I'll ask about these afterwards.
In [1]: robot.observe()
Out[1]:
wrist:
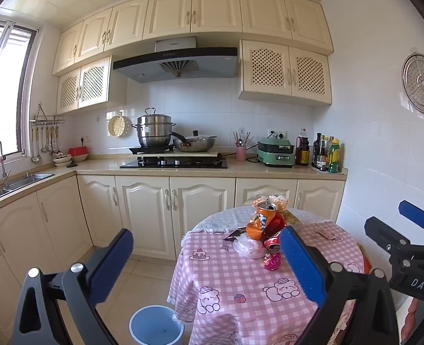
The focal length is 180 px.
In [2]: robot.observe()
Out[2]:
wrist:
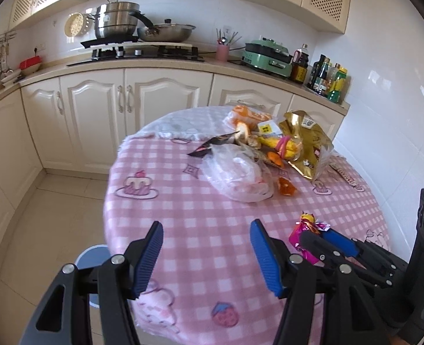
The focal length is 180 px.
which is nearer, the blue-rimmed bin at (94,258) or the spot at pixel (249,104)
the blue-rimmed bin at (94,258)
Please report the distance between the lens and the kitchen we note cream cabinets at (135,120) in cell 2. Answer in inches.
I'd say 32.0 inches.
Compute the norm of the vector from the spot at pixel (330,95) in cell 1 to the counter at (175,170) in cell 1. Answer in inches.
The distance is about 53.0 inches.
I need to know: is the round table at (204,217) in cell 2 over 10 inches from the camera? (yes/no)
No
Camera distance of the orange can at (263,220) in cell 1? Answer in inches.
The depth is 16.6 inches.
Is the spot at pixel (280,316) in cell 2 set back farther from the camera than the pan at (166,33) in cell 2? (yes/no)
No
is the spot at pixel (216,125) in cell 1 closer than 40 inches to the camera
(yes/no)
No
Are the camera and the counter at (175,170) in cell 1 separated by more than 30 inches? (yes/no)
Yes
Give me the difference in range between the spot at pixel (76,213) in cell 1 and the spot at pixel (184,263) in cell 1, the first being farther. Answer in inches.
I'd say 26.5 inches.
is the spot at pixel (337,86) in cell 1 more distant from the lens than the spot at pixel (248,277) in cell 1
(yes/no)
Yes
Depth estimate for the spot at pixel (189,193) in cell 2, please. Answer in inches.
Looks like 8.7 inches.
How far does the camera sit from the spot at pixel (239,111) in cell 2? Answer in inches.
Its depth is about 13.2 inches.
